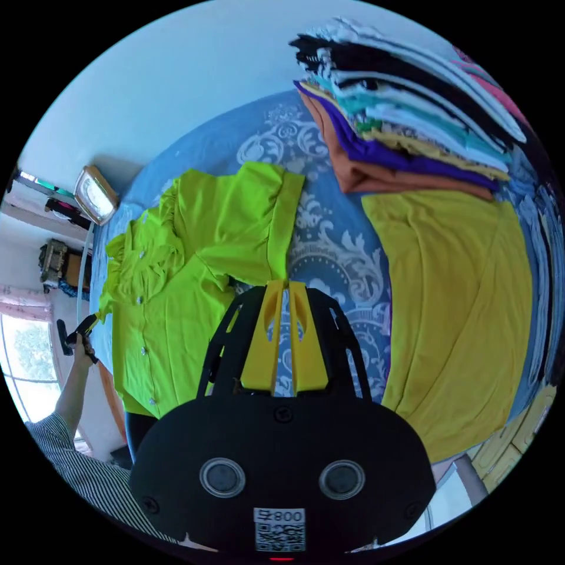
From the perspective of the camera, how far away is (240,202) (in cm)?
39.2

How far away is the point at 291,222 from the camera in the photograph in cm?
34.2

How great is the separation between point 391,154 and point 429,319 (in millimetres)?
282

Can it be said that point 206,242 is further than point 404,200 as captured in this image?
Yes

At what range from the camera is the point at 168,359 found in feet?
1.41

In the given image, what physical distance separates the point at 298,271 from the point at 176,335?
1.328 ft

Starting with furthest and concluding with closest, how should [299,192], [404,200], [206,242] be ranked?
[206,242], [299,192], [404,200]

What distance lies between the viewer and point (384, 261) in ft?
0.95

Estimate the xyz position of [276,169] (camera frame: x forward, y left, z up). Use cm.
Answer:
(35.2, 2.1, 29.5)

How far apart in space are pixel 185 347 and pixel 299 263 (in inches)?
15.36

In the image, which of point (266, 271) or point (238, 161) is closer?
point (266, 271)

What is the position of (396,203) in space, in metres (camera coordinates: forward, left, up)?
(0.268, -0.228, 0.174)

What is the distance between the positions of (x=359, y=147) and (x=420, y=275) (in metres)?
0.25

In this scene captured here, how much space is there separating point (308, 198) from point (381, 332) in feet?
1.07

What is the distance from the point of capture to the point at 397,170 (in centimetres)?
23.6

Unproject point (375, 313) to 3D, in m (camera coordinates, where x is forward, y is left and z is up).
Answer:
(0.286, -0.172, -0.047)

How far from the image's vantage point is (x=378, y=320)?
0.28 metres

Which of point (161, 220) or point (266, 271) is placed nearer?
point (266, 271)

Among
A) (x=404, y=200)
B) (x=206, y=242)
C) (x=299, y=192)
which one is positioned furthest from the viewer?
(x=206, y=242)

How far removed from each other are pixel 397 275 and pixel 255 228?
0.997ft

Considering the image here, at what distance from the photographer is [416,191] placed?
0.812 ft

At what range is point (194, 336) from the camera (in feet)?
1.32

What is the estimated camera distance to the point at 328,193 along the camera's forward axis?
338 millimetres
